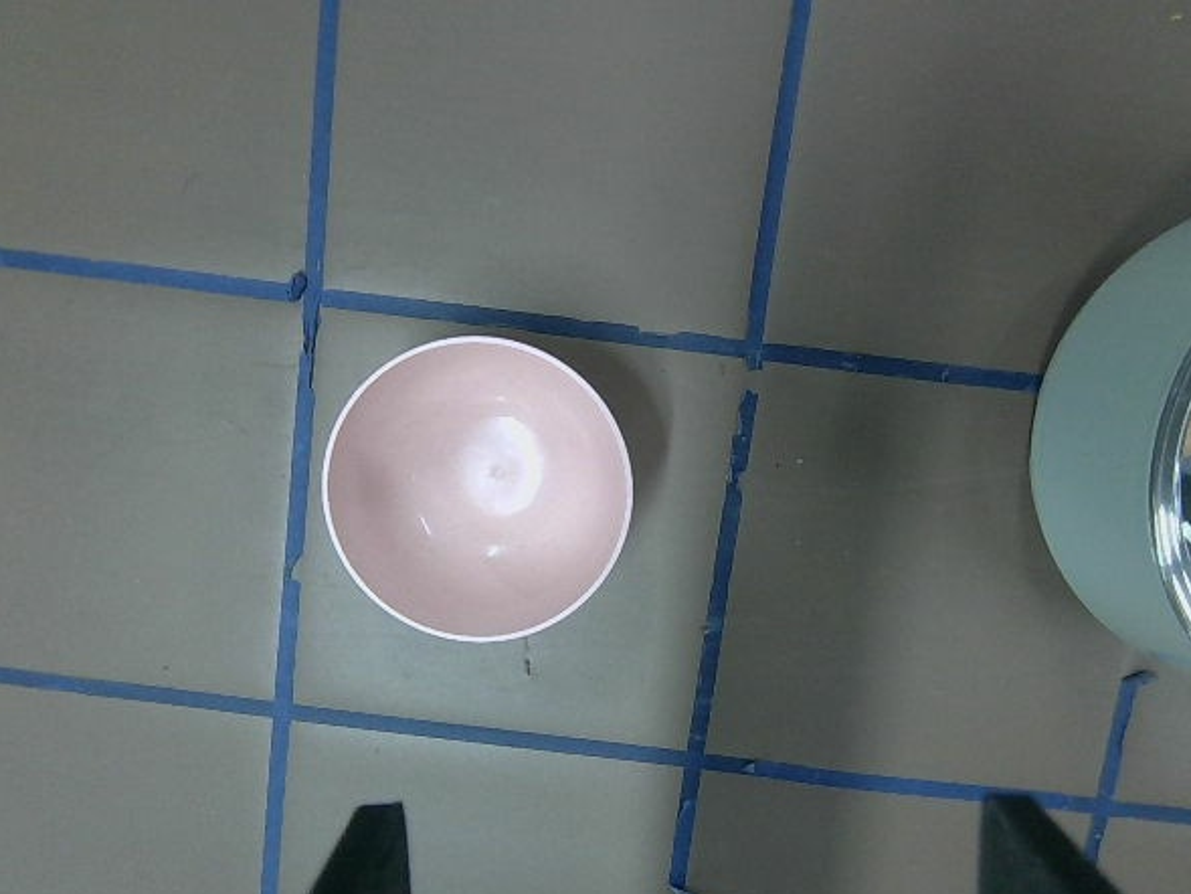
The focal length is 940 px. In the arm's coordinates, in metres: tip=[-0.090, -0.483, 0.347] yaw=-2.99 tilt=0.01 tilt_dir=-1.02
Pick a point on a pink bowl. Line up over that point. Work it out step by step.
Pink bowl: pixel (476, 474)
Where the gripper would land: (645, 527)
Error right in the picture ≈ -0.091 m
Error up in the picture ≈ 0.032 m
Picture right, in the arm's axes = (cos(yaw), sin(yaw)) = (cos(-2.99), sin(-2.99)) = (-0.989, -0.151)
Picture up, in the arm's axes = (-sin(yaw), cos(yaw)) = (0.151, -0.989)
Move = error right × picture right + error up × picture up = -0.091 × (-0.989, -0.151) + 0.032 × (0.151, -0.989) = (0.095, -0.018) m
New position = tip + move = (-0.090, -0.483) + (0.095, -0.018) = (0.005, -0.501) m
Length of the move = √(0.095² + (-0.018)²) = 0.097 m
Lined up before moving (within 0.02 m)? 0.097 ≥ 0.02, so no
